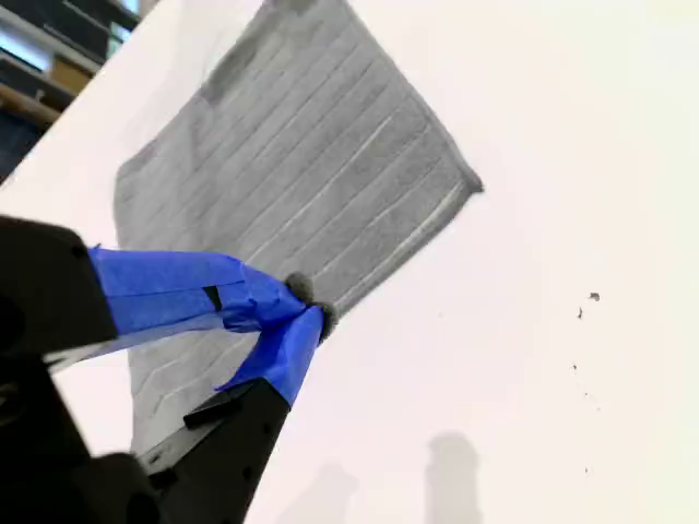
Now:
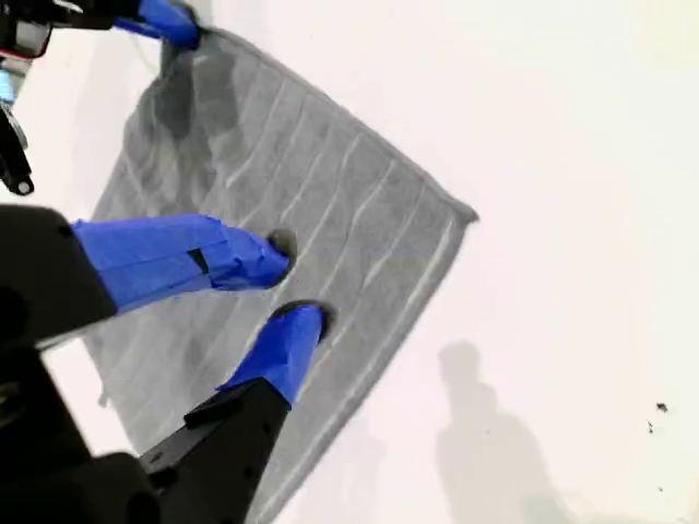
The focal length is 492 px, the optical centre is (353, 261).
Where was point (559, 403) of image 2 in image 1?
[505, 283]
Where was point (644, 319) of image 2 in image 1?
[597, 212]
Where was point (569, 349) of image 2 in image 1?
[525, 237]
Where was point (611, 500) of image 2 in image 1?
[530, 370]
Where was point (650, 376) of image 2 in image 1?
[591, 261]
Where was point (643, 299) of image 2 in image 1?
[601, 195]
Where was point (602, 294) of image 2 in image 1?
[565, 189]
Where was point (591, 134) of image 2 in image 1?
[589, 53]
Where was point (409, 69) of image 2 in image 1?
out of view
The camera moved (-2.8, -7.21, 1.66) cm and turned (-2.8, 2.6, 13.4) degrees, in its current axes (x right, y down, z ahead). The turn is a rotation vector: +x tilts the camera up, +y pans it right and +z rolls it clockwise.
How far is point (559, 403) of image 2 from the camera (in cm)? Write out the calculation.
Same point in image 1: (505, 283)
Lens distortion: small
Without the rotation = (505, 283) rotated by (2.8, -2.6, -13.4) degrees = (479, 226)
Shift in y = 226 − 403 = -177 px
Pixels from centre = 226 − 261 = -35 px
Depth = (focal length × move down − pixels from centre × move ahead) ÷ shift = (492 × (-7.21) − (-35) × 1.66) ÷ (-177) = (-3547.32 − (-58.1)) ÷ (-177) = -3489.22 ÷ (-177) = 19.7 cm
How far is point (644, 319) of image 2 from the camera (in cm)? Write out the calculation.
Same point in image 1: (597, 212)
Lens distortion: small
Without the rotation = (597, 212) rotated by (2.8, -2.6, -13.4) degrees = (552, 137)
Shift in y = 137 − 319 = -182 px
Pixels from centre = 137 − 261 = -124 px
Depth = (focal length × move down − pixels from centre × move ahead) ÷ shift = (492 × (-7.21) − (-124) × 1.66) ÷ (-182) = (-3547.32 − (-205.84)) ÷ (-182) = -3341.48 ÷ (-182) = 18.4 cm
